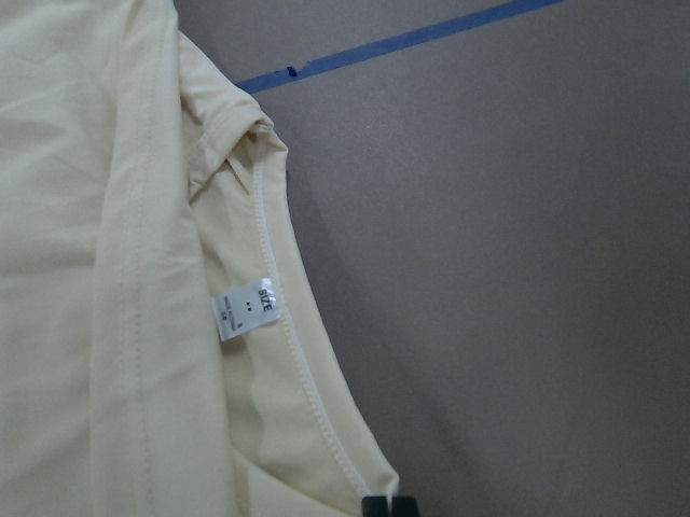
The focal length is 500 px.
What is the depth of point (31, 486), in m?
0.175
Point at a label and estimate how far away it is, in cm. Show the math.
Location: (245, 307)
Edges: (237, 287), (252, 329)
Apparent size = √((252 - 237)² + (329 - 287)²) = 45 px
Real size ≈ 1.8 cm
Depth = focal length · real size / apparent size = 500 · 1.8 / 45 = 20.0 cm
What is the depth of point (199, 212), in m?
0.218
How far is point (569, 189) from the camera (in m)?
0.237
